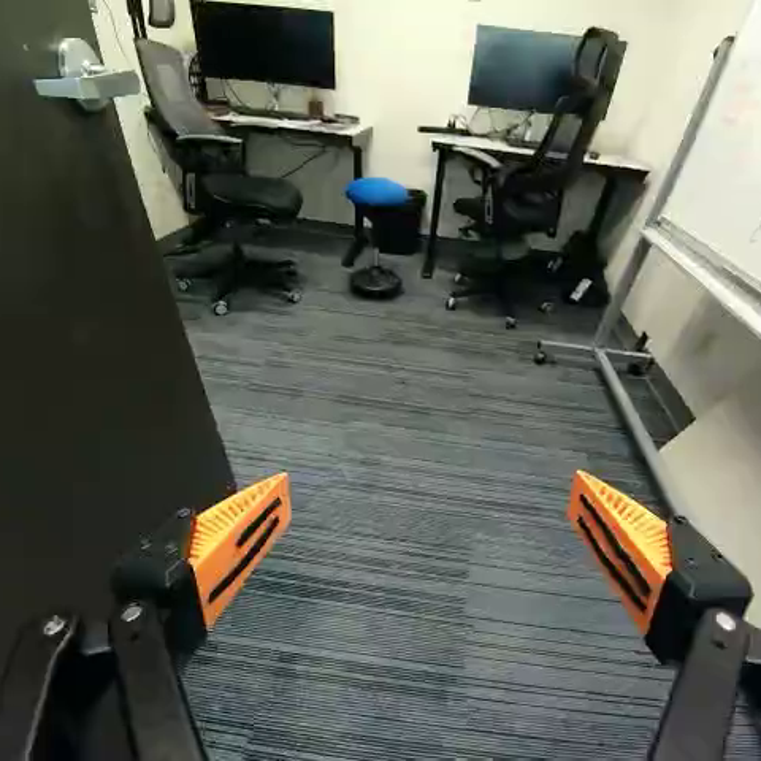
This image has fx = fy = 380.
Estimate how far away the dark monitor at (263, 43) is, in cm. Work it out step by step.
Real span ≈ 79.5 cm
Opposite edges: (197, 37), (334, 51)
Apparent span = sqrt((334 - 197)^2 + (51 - 37)^2) = 138 px
Depth = focal length * real span / apparent span = 380 * 79.5 / 138 = 218.9 cm
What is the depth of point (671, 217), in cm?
135.9
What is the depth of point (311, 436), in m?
1.36
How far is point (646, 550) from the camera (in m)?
0.12
